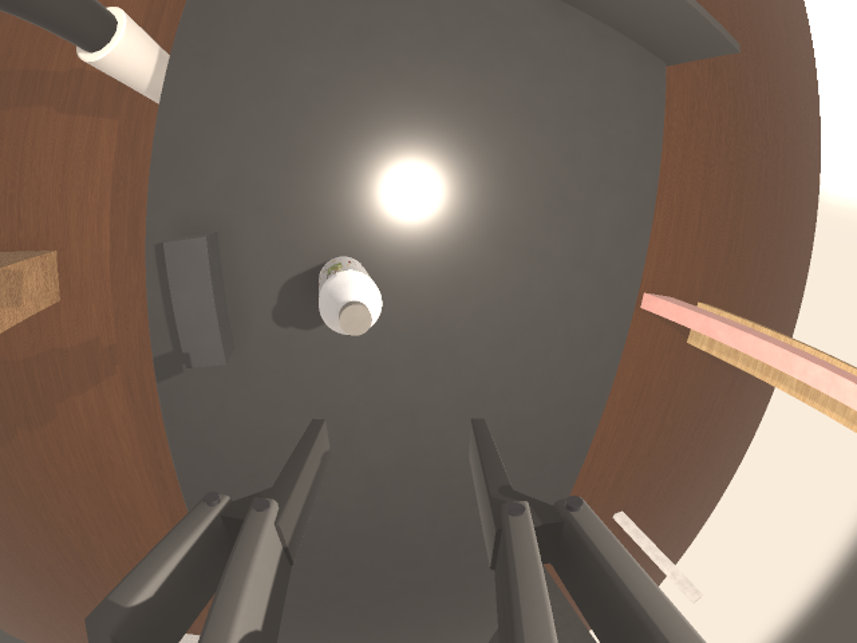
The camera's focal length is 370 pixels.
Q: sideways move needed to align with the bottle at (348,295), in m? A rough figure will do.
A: 0.06 m left
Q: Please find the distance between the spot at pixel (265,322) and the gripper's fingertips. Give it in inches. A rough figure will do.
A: 16 in
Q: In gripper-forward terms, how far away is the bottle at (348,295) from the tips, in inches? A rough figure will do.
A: 9 in
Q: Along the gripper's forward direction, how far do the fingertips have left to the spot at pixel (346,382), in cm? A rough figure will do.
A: 38 cm
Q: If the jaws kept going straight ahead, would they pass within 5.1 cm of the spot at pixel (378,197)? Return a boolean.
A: False
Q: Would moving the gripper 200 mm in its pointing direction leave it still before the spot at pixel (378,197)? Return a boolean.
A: True
